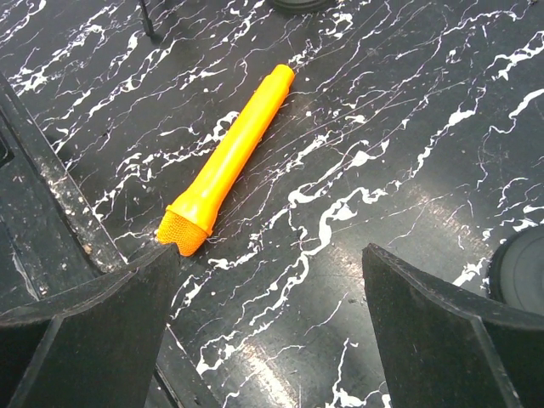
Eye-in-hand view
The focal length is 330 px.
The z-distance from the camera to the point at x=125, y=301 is 9.5cm.
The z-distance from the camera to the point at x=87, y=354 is 7.7cm.
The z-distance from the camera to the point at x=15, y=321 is 6.2cm.
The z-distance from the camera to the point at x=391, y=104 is 35.9cm.
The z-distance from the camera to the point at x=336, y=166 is 34.5cm.
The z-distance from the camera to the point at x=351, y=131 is 35.6cm.
